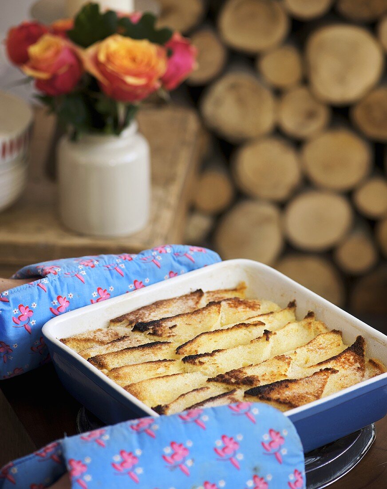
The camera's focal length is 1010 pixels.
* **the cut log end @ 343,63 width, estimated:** 122 mm.
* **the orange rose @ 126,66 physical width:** 96 mm.
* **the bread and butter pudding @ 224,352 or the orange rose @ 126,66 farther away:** The orange rose.
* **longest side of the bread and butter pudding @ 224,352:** 265 mm.
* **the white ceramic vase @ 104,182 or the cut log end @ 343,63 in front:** The white ceramic vase.
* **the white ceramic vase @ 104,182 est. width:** 122 mm.
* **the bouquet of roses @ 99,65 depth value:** 1195 mm.
